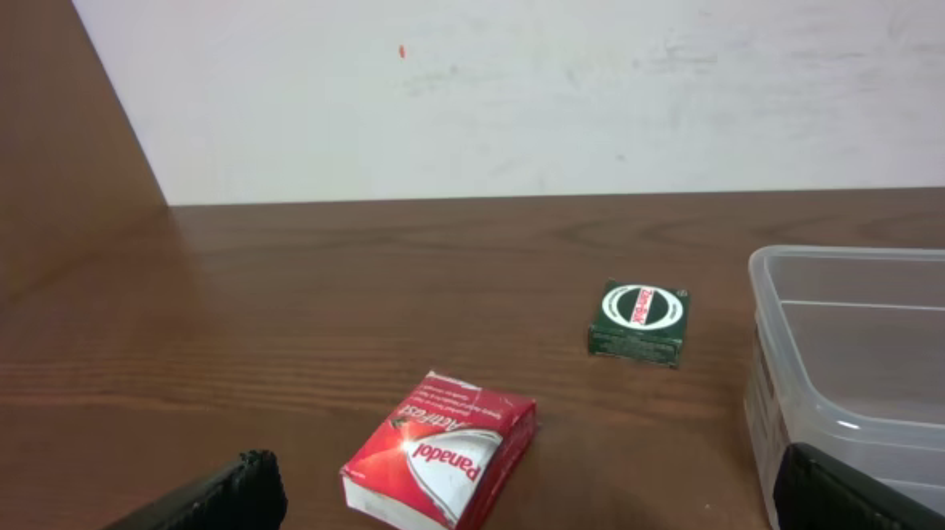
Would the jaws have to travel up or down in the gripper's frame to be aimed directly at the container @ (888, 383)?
down
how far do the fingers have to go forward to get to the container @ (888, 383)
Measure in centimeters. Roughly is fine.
19
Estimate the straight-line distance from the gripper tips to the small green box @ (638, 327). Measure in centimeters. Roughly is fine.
27
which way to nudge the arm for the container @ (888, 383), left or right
right
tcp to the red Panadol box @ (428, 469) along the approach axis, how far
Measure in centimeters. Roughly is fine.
12
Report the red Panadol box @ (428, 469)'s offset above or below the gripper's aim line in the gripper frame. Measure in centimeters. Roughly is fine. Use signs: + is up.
-12
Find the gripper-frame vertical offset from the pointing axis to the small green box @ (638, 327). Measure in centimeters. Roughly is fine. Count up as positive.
-11
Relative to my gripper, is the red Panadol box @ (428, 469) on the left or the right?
left
